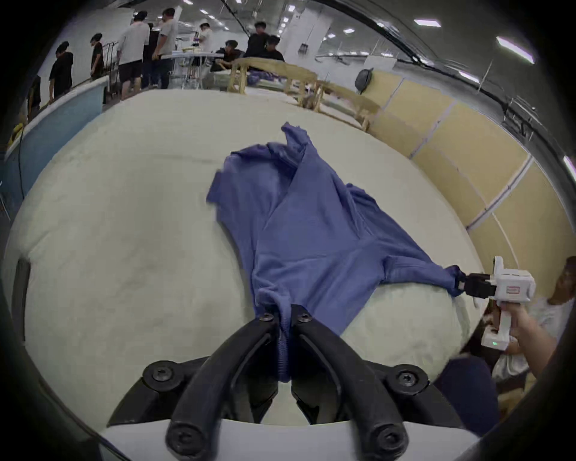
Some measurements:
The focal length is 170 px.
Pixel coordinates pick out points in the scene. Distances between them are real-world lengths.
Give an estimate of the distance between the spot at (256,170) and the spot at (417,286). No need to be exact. 36 cm
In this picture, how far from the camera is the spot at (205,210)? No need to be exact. 21 cm
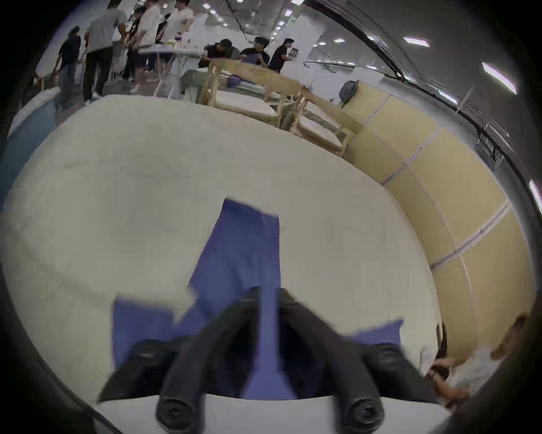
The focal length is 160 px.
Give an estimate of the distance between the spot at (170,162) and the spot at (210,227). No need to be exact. 18 cm
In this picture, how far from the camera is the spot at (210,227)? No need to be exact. 25 cm
